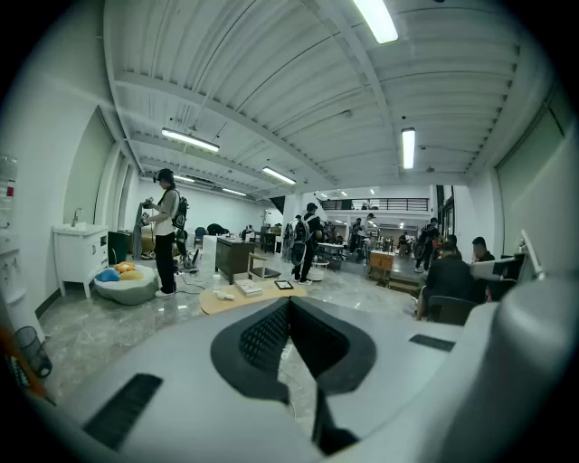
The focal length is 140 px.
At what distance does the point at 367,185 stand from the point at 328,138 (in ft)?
7.093

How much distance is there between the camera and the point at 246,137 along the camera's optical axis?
2.433 m

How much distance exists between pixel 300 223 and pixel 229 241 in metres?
1.340

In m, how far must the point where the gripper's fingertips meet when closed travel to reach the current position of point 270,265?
3.961

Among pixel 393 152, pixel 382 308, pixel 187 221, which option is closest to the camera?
pixel 382 308

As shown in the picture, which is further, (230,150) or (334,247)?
(334,247)

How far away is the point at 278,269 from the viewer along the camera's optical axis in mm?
3555

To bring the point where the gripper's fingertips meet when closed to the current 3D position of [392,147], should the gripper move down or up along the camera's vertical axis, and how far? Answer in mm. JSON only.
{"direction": "up", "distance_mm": 1642}

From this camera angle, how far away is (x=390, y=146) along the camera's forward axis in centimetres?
200.1

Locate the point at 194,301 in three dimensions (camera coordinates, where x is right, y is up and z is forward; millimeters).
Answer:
(-1226, -932, 1467)

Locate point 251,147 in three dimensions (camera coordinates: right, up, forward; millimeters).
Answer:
(-875, 1928, 2843)

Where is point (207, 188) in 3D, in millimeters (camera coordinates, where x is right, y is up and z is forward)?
(-3230, 1679, 4872)

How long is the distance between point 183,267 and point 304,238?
2621 mm

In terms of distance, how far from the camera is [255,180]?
5.088 m

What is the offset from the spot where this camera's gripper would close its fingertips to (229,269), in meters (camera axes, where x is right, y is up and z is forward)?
(-1.025, -0.608, 2.085)

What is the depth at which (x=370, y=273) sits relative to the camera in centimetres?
333.0

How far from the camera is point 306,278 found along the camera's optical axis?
2.913 m

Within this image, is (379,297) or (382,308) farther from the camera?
(379,297)

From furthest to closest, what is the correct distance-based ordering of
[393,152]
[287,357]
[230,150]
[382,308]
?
[230,150] > [393,152] > [382,308] > [287,357]

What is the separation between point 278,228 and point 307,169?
2432 millimetres

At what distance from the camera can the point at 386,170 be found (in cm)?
293.2

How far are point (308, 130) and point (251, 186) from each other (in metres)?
3.826

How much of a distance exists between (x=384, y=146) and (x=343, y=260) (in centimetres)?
332.9

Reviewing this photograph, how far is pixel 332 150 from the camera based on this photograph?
2.632m

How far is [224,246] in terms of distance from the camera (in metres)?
2.390

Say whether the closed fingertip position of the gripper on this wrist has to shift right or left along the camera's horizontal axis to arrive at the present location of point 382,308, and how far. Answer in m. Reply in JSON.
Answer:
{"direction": "right", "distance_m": 1.478}
